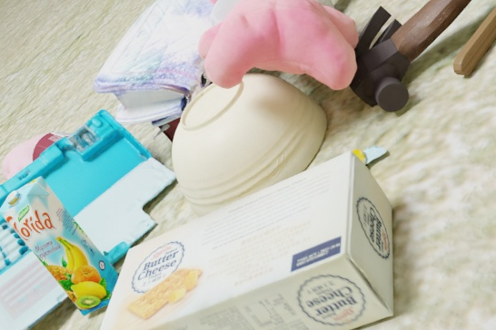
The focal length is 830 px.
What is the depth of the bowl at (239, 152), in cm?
75.0
